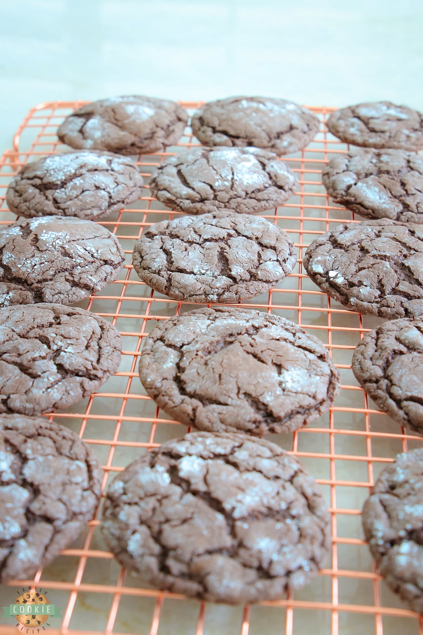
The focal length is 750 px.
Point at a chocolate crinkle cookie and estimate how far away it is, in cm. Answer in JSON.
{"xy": [217, 518], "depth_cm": 24.3}
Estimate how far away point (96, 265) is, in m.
0.332
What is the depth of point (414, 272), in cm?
31.9
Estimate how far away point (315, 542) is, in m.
0.243
